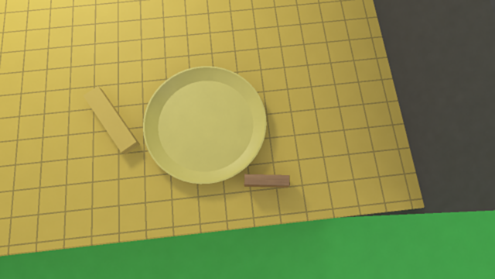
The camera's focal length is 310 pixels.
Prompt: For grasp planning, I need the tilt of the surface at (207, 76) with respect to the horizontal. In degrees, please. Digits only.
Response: 34

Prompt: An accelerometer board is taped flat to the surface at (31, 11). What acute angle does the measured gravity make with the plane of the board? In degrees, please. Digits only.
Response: 90

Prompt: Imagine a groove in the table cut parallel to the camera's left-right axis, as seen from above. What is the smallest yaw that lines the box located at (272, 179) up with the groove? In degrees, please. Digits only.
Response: 1

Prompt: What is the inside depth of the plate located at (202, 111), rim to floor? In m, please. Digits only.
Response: 0.014

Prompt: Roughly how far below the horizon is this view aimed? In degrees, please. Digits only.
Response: 75

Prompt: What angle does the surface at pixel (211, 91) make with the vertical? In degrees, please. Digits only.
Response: 90

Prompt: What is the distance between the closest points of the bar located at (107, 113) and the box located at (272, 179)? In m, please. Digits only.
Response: 0.194

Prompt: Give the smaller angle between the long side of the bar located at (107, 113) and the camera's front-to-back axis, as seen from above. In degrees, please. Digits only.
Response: 38

